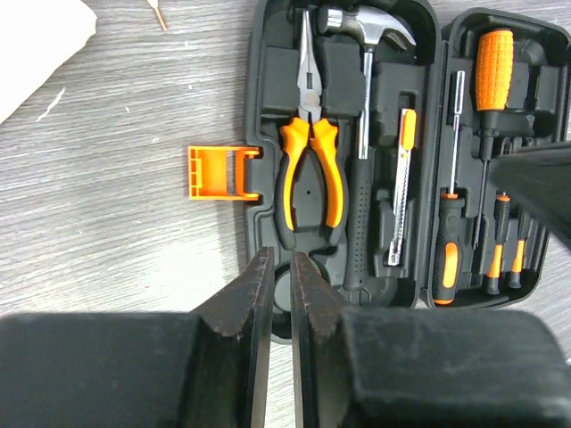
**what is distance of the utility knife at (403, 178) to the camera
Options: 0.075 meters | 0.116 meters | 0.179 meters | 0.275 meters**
0.275 meters

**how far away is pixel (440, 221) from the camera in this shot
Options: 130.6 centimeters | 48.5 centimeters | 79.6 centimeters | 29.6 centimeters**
29.6 centimeters

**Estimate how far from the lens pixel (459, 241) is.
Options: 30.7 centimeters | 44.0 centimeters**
30.7 centimeters

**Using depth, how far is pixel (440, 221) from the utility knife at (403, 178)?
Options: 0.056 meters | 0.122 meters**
0.056 meters

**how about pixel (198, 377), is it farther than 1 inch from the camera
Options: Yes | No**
Yes

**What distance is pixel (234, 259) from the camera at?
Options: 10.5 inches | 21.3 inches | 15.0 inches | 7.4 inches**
10.5 inches

